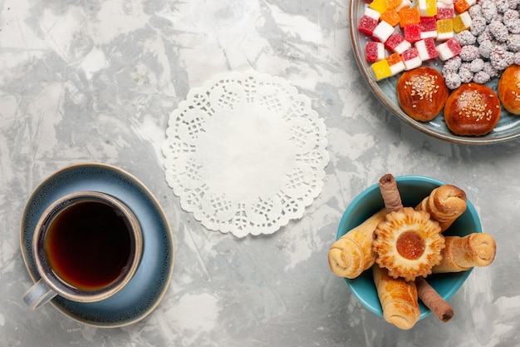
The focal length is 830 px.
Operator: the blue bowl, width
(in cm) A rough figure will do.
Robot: In reality, the blue bowl is 12 centimetres wide.
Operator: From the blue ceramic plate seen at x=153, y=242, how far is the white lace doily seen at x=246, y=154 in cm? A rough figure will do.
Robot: Between the blue ceramic plate seen at x=153, y=242 and the white lace doily seen at x=246, y=154, the distance is 13 centimetres.
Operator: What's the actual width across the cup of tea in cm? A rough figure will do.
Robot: The width across the cup of tea works out to 9 centimetres.
